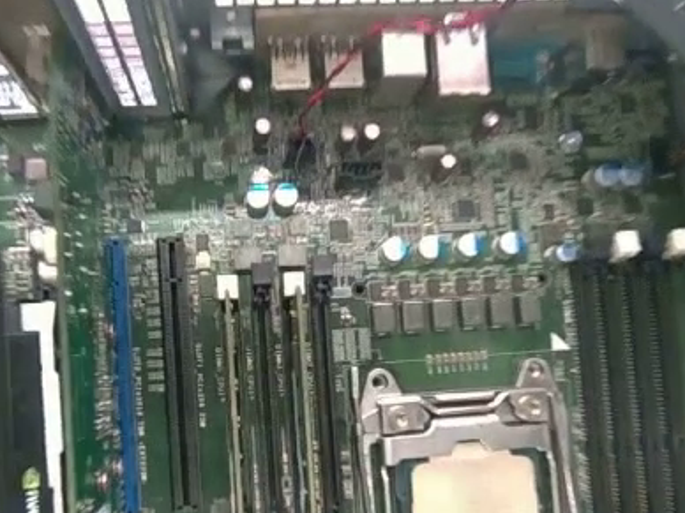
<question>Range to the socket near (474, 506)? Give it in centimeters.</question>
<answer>23.1 centimeters</answer>
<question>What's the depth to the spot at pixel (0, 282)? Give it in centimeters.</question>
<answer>22.5 centimeters</answer>
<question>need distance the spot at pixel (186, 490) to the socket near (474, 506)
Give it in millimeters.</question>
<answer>96 millimeters</answer>
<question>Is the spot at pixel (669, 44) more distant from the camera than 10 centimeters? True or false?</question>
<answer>true</answer>
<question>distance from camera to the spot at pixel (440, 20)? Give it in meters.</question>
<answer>0.231 meters</answer>
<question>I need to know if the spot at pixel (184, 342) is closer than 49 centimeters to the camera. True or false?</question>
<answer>true</answer>
